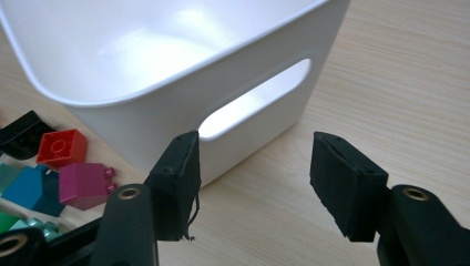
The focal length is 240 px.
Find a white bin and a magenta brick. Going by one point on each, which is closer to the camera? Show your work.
White bin: at (161, 69), depth ≈ 28.6 cm
Magenta brick: at (87, 185), depth ≈ 19.8 cm
Comparison: 19.8 < 28.6
Answer: magenta brick
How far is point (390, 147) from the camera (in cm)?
23.4
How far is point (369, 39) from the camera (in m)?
0.315
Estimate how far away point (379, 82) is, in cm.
27.6
